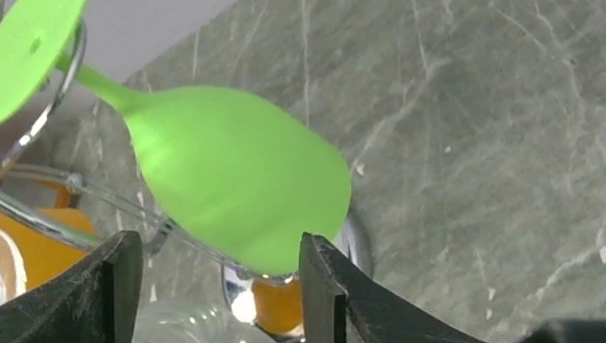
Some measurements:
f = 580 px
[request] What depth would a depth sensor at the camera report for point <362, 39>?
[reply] about 55.0 cm
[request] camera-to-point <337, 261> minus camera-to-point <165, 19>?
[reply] about -53.3 cm
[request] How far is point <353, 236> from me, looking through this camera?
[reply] about 48.7 cm
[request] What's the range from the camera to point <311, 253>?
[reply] about 12.8 cm
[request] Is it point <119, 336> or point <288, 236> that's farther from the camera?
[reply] point <288, 236>
